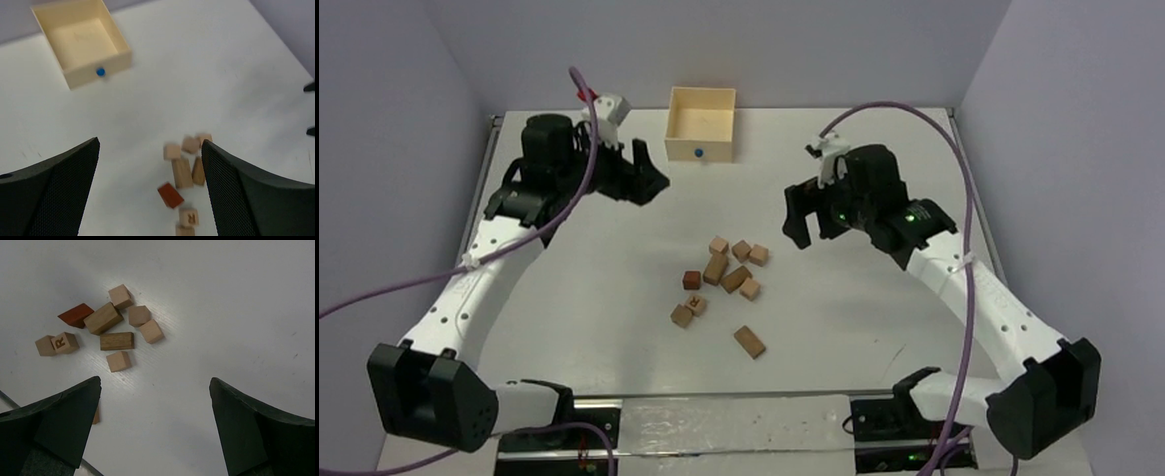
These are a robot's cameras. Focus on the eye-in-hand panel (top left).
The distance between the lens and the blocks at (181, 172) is 15.8 in.
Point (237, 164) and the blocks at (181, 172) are 12.6 in apart.
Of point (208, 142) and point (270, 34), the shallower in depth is point (208, 142).
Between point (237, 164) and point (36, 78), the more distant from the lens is point (36, 78).
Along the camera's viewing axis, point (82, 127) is 16.2 in out.
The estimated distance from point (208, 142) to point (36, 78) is 16.8 in.
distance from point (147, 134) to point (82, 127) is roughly 5.6 in
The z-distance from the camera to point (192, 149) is 16.7 in.
